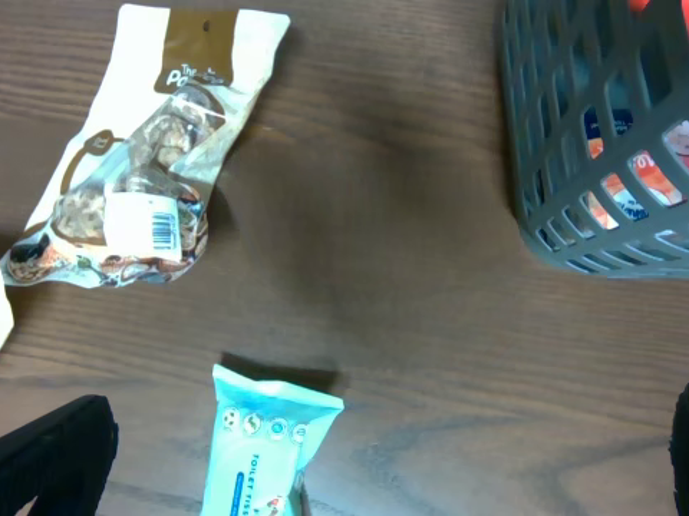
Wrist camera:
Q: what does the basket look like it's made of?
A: it looks like it's made of plastic.
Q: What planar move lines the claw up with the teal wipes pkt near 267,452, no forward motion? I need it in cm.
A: 3.8 to the left, 14.3 down
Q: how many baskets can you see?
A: there's just one basket in view.
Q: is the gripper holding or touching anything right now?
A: nothing, it's empty
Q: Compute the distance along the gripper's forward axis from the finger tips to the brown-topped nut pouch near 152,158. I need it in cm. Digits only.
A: 23.1
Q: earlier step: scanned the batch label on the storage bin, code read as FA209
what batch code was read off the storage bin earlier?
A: the batch code was FA209.
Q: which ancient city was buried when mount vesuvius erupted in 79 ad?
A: pompeii was buried by that eruption.
